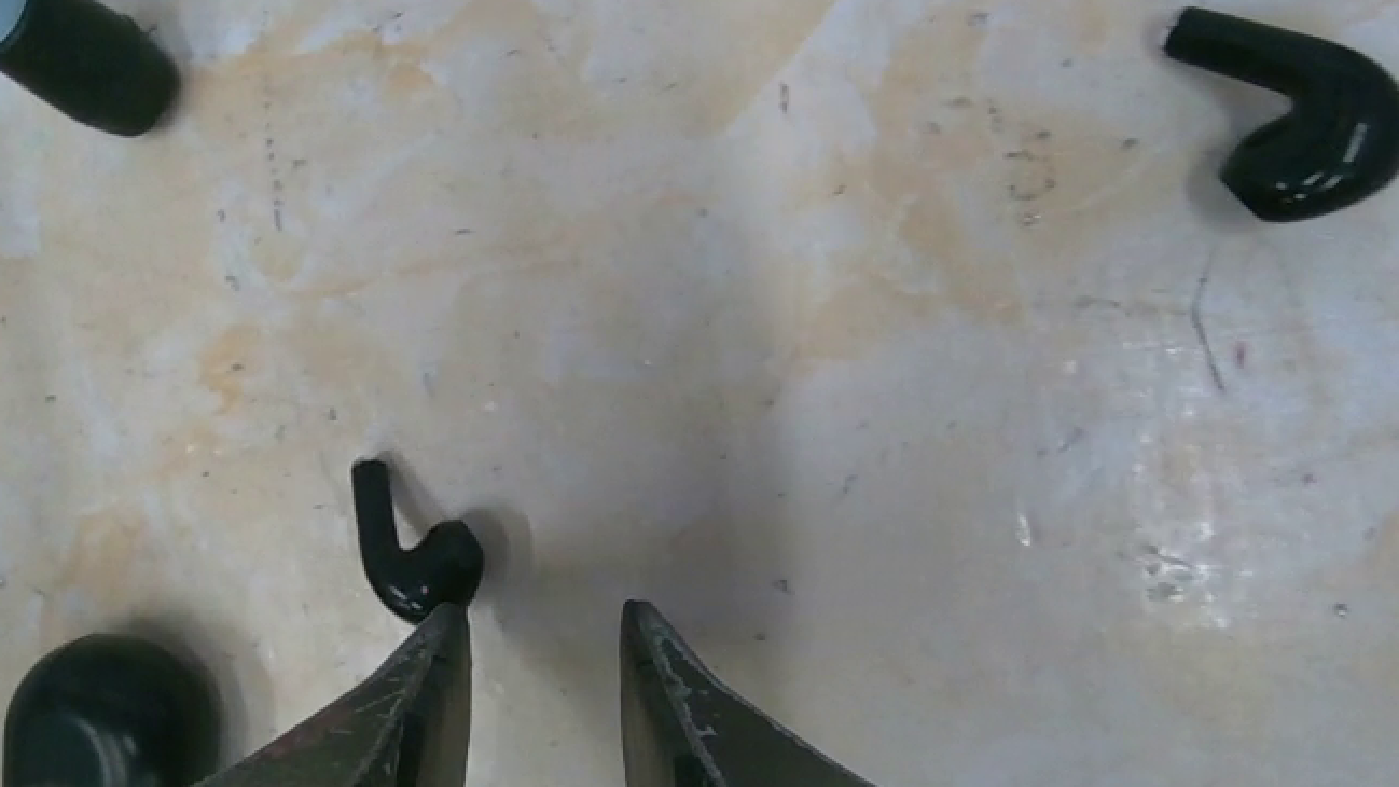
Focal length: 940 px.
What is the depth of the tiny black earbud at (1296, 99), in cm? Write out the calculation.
Actual size ≈ 2.4 cm
Edge pixels: (1264, 25), (1342, 205)
Size in pixels = √((1342 - 1264)² + (205 - 25)²) = 196 px
Depth = focal length · actual size / size in pixels = 940 · 2.4 / 196 = 11.5 cm
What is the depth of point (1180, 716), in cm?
13.0
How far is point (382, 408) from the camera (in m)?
0.161
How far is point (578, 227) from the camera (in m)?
0.147
